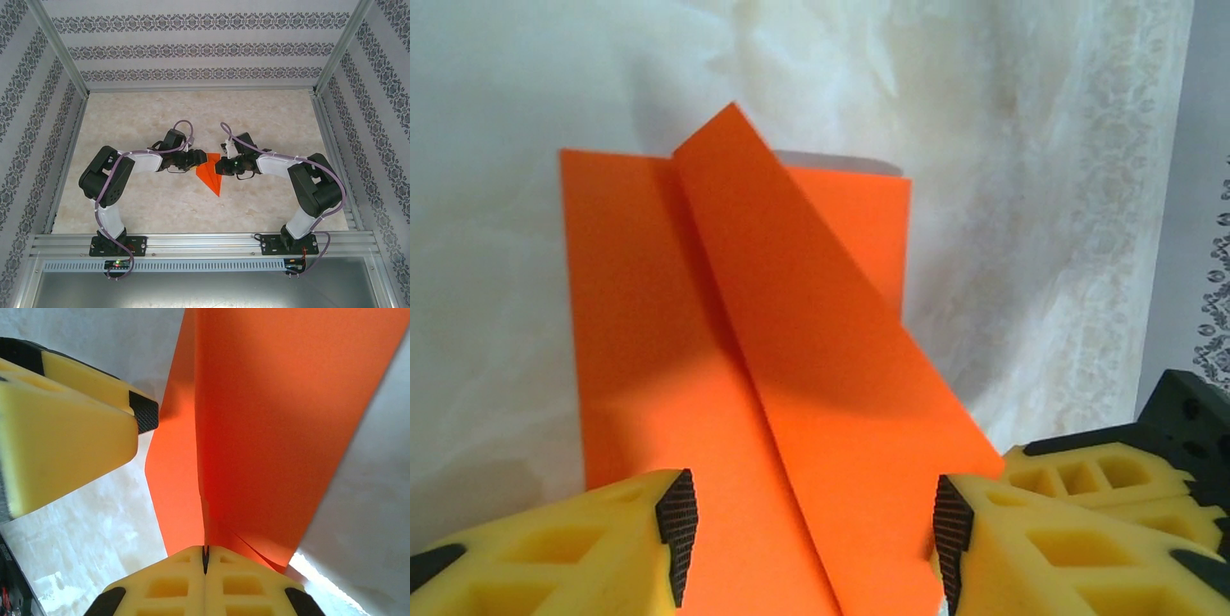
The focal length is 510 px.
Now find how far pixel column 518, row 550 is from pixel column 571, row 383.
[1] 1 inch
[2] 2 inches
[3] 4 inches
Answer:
1
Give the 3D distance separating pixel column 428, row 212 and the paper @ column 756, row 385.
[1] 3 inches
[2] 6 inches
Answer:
1
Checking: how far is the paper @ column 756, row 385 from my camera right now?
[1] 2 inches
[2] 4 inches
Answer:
2
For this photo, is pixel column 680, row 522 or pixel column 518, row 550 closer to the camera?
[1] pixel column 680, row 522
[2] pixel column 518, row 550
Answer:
2
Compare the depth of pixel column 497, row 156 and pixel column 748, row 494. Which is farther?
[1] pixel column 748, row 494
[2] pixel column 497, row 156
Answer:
1
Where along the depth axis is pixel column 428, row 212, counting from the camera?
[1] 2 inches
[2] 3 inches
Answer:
2
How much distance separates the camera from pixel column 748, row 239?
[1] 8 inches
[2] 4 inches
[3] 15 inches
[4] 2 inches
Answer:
2
